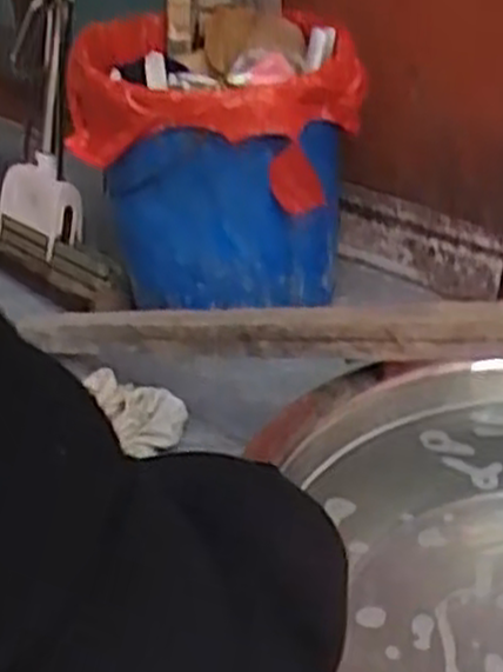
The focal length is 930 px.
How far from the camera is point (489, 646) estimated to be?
0.643m

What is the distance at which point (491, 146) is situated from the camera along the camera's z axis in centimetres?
130.0

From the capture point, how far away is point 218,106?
1.062m

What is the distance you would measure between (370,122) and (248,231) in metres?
0.401

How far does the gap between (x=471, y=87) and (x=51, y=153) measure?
61.9 cm

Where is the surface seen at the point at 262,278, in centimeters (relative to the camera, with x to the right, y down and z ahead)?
(1.5, -7.1, 118.3)

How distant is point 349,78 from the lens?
111.3 cm

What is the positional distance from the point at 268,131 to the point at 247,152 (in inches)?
1.42

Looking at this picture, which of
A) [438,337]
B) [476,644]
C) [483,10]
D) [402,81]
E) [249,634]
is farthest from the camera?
[402,81]

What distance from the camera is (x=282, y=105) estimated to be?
106.6cm

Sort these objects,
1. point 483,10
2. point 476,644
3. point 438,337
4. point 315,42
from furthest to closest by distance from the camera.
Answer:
1. point 315,42
2. point 483,10
3. point 438,337
4. point 476,644

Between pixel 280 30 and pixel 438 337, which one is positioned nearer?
pixel 438 337

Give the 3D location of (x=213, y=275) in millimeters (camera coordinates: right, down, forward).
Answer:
(-47, -73, 1185)

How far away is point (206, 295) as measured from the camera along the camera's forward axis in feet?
3.910

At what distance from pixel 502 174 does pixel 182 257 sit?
0.483 meters

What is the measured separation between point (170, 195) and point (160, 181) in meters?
0.020

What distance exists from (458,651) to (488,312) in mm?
277

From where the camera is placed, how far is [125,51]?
1284mm

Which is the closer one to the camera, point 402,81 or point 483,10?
point 483,10

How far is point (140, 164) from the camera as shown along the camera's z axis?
45.09 inches

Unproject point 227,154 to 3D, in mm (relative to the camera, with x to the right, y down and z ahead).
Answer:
(-26, -202, 1085)

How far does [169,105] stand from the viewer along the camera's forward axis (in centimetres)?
105.9

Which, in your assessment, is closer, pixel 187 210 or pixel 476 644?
pixel 476 644
